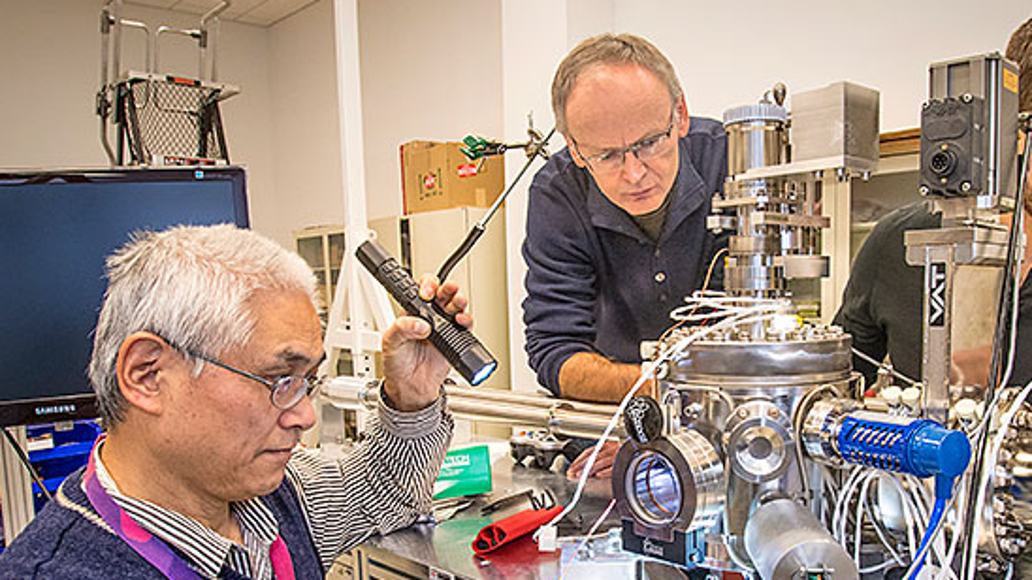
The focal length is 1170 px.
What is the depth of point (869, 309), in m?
1.88
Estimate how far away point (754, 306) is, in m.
1.24
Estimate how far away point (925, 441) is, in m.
1.01
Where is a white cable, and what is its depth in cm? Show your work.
Position in the image: (643, 381)
Opposite edges: (547, 524), (767, 304)
Size in the image = √((767 - 547)² + (524 - 304)²) = 311 px
Physical size ≈ 33.4 cm
Distance = focal length · physical size / size in the image = 1170 · 33.4 / 311 = 125.7 cm
